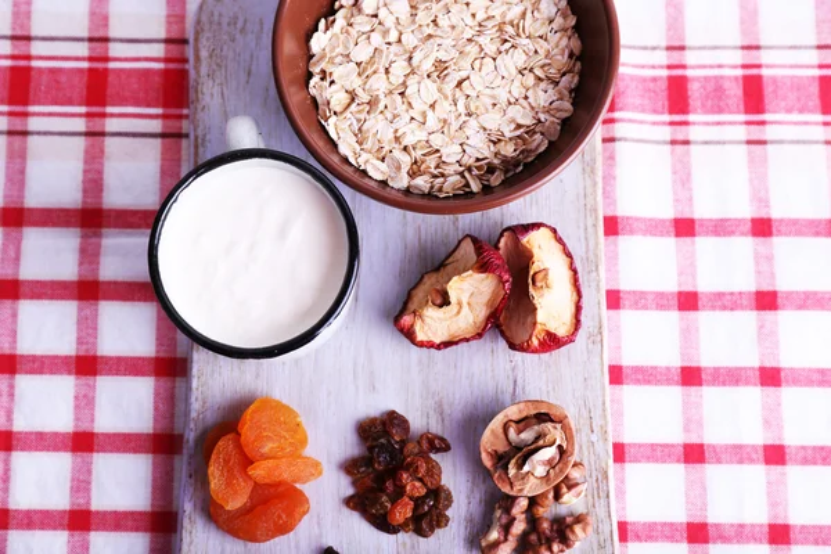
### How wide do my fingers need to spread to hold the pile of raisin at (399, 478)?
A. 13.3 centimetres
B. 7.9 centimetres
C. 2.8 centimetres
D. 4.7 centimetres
D

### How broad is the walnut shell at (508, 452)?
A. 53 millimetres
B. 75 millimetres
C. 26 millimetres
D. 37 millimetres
D

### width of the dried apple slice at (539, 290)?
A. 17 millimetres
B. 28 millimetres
B

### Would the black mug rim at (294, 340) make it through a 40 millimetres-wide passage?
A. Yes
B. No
B

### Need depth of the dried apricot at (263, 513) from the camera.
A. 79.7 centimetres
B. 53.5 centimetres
B

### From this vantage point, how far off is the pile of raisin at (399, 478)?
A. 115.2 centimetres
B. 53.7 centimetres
B

